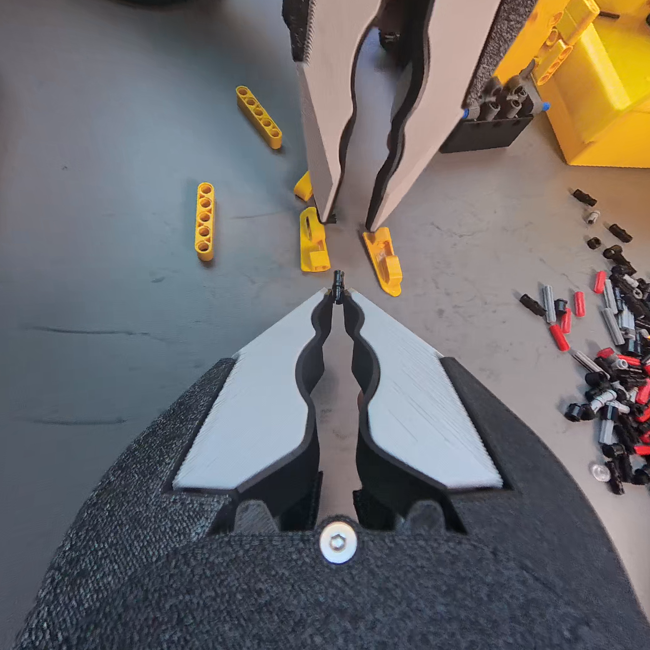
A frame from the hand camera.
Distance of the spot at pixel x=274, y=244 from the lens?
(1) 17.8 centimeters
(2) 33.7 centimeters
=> (1)
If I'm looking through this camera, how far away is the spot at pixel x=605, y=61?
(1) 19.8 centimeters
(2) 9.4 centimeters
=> (1)
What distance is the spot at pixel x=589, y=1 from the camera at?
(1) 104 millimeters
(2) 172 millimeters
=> (2)
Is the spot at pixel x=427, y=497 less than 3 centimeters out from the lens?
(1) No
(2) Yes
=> (1)
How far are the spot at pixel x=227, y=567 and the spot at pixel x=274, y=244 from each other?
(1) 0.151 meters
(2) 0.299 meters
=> (1)
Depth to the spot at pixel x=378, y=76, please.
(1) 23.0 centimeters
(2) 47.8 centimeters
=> (1)
